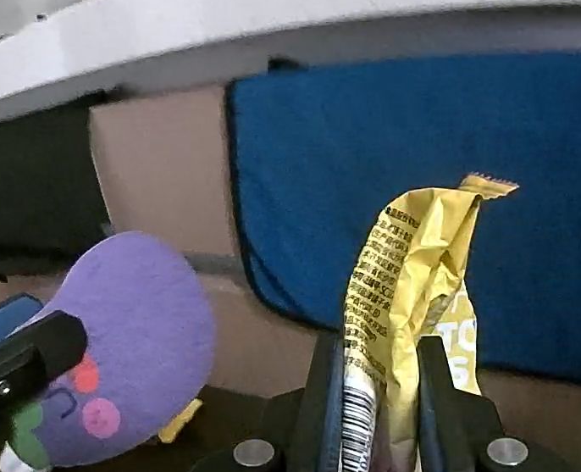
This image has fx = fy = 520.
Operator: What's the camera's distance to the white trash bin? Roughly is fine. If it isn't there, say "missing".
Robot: missing
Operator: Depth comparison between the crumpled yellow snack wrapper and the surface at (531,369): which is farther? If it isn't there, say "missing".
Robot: The surface at (531,369)
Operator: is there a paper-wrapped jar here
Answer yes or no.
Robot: No
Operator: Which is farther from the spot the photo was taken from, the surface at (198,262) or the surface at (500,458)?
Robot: The surface at (198,262)
